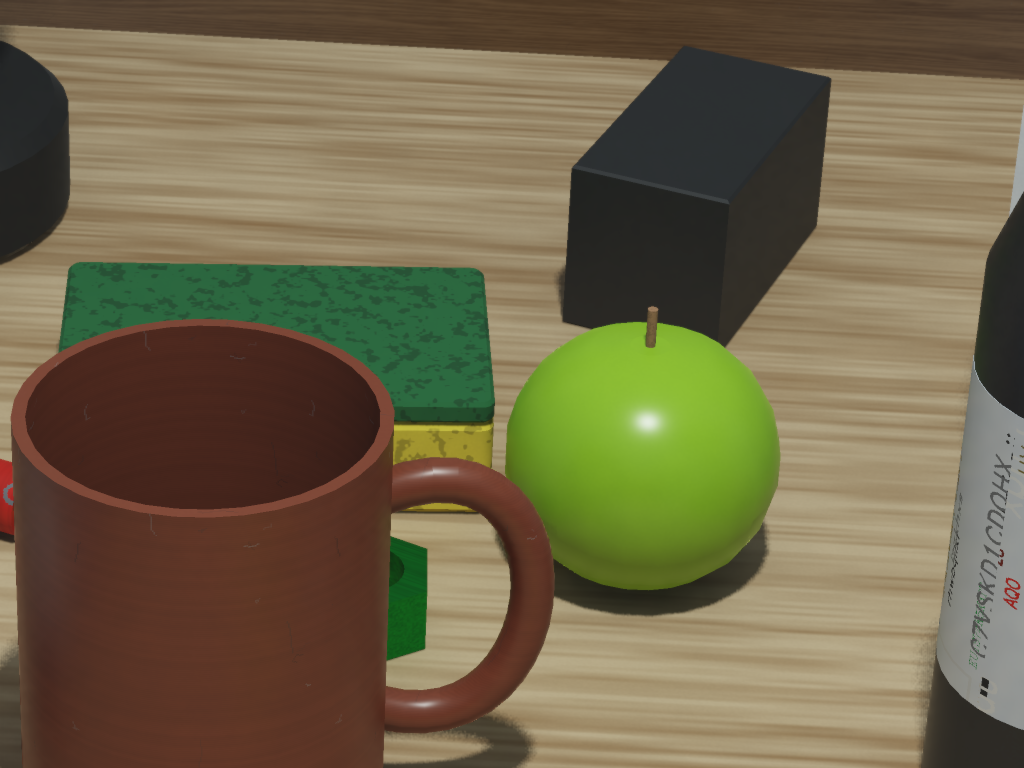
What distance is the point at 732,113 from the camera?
996 mm

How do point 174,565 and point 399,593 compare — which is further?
point 399,593

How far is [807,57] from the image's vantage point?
272.0 centimetres

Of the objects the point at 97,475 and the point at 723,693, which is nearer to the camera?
the point at 97,475

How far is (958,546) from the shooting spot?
2.505 feet

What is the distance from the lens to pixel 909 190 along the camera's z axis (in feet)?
3.506

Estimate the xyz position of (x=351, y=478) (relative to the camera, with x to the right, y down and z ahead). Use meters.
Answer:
(-0.033, 0.019, 0.721)

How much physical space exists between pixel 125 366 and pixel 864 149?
1.250ft

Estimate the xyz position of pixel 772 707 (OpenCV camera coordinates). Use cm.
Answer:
(6.2, 7.7, 83.4)

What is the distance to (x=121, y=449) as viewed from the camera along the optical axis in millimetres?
781

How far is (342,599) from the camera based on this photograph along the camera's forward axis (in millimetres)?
733

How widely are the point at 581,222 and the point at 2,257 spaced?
16.8 centimetres

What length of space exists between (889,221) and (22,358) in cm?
26.7

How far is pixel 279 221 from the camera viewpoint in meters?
1.033

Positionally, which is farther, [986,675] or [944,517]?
[944,517]

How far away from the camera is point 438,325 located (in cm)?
91.7

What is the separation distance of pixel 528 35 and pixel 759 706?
1930mm
